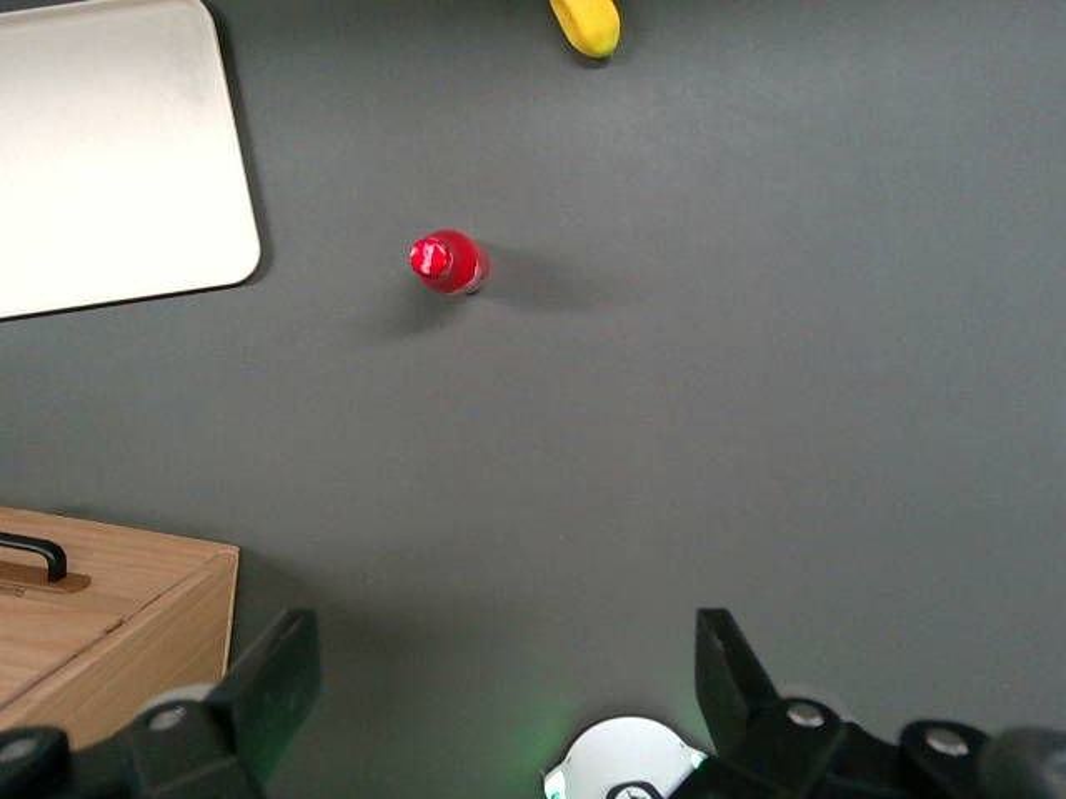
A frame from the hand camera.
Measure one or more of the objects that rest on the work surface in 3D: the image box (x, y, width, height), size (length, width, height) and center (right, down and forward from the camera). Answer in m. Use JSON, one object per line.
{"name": "red bottle", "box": [410, 230, 81, 65], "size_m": [0.050, 0.050, 0.137], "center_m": [-0.067, -0.119, 0.569]}

